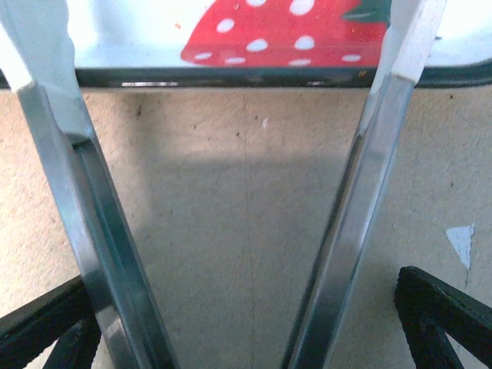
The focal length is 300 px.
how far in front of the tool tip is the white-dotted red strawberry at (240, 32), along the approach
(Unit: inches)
2.0 inches
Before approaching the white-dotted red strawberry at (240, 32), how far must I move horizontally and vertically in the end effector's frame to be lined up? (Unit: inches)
left: 0.2 inches / up: 2.8 inches
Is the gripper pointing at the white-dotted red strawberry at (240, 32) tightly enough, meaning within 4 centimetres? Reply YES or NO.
NO
